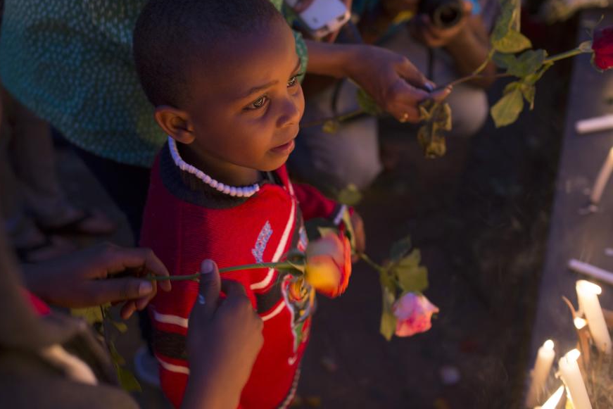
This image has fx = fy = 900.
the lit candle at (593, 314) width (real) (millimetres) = 23
